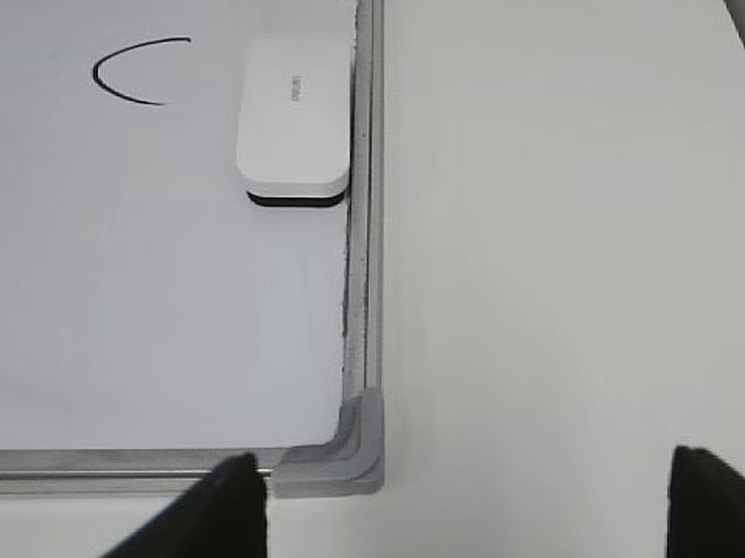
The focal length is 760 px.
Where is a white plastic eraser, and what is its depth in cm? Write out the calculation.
Pixel: (294, 123)
Edges: (240, 122), (350, 122)
Span in the image = 350 - 240 = 110 px
Real span ≈ 6.3 cm
Distance = focal length * real span / span in the image = 760 * 6.3 / 110 = 43.5 cm
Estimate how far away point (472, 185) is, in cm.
45.6
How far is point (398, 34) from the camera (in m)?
0.54
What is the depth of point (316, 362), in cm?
36.5
